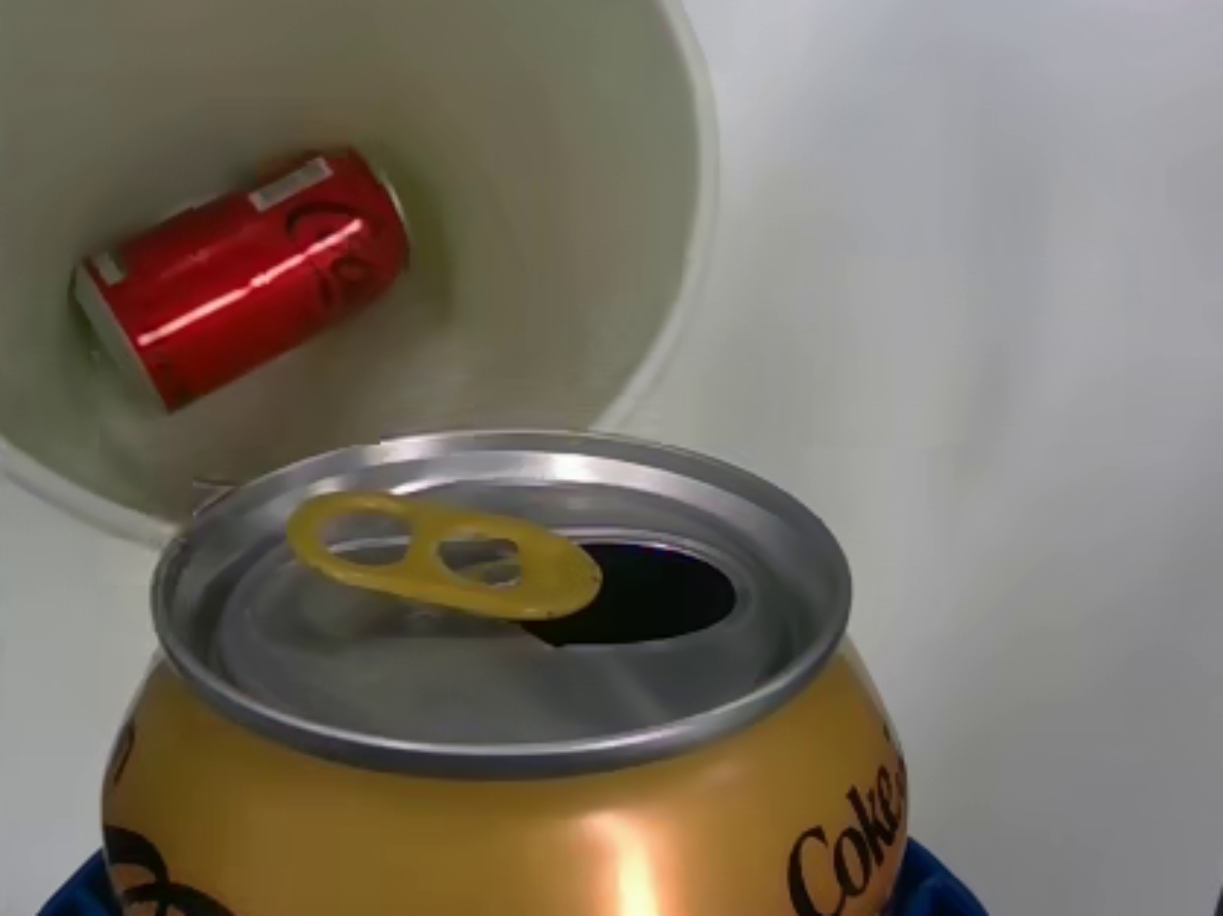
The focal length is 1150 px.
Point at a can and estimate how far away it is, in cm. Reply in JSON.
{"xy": [200, 299], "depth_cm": 42.2}
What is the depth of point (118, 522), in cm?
25.0
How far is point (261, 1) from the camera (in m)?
0.367
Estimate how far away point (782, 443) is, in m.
0.549
